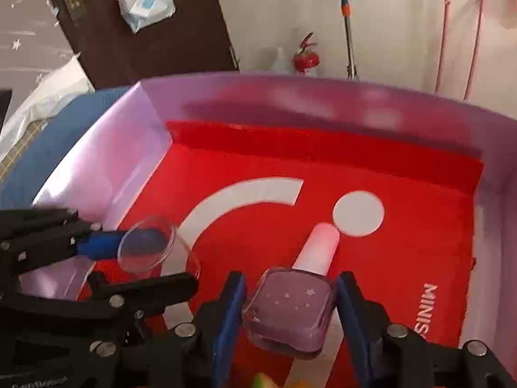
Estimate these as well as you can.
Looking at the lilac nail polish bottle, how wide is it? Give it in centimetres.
3.2 centimetres
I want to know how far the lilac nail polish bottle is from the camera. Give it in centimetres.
10.4 centimetres
